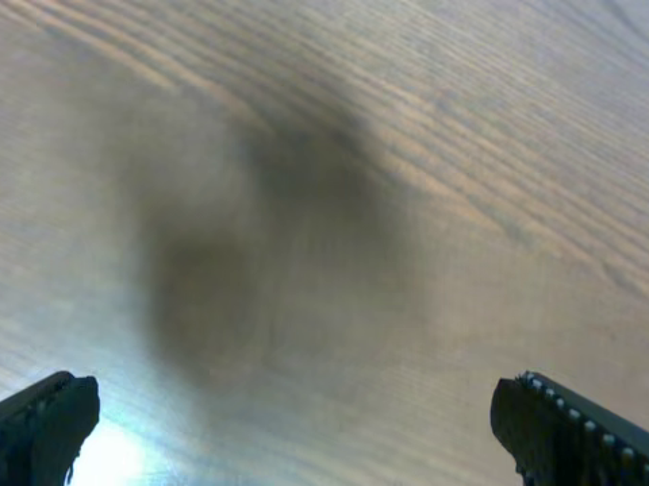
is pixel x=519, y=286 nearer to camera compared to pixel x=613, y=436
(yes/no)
no

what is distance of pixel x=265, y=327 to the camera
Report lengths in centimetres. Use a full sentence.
From where the picture was taken, pixel x=265, y=327 is about 23.4 centimeters away.

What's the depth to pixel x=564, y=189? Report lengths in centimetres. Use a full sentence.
Seen from the camera, pixel x=564, y=189 lies at a depth of 31.6 centimeters.

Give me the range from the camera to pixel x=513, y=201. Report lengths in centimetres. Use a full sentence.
Measured from the camera, pixel x=513, y=201 is 30.0 centimeters away.

